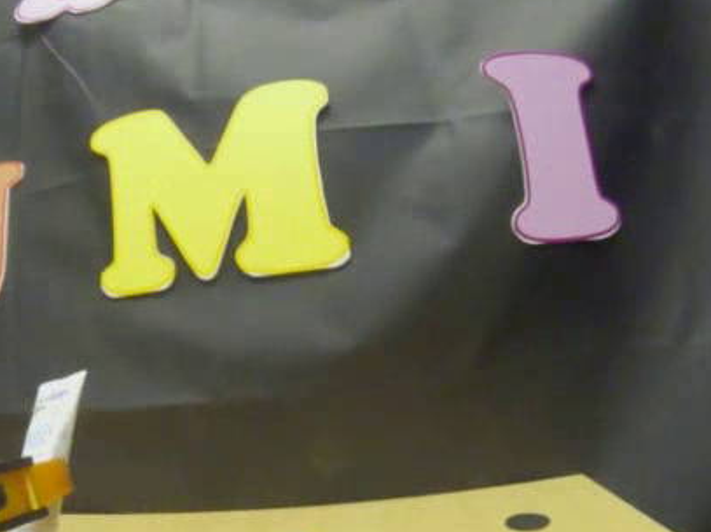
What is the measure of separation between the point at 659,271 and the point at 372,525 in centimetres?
54.7

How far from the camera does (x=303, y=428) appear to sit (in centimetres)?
70.6

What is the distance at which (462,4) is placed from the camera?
79.2cm

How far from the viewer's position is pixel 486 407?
71.2 cm

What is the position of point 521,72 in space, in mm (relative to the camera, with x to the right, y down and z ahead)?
(229, -315, 716)

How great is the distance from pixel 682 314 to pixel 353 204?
0.486 meters

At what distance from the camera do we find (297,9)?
82.4 centimetres

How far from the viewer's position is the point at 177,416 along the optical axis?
707 mm

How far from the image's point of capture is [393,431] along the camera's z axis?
0.709m

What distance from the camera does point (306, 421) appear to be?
70.7cm

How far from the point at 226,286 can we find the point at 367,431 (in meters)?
0.291

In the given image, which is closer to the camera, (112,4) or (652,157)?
(652,157)

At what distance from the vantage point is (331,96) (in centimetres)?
77.8

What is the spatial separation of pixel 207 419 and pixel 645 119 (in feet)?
2.598

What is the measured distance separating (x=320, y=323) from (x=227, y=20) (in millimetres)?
590

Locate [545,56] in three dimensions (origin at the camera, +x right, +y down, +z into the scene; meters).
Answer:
(0.270, -0.352, 0.720)

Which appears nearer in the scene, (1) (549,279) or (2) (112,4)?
(1) (549,279)

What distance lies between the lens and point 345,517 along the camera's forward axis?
2.129ft

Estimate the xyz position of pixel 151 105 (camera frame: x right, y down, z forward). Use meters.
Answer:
(-0.307, -0.300, 0.809)

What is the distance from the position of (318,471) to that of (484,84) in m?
0.660

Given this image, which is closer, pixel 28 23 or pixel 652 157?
pixel 652 157
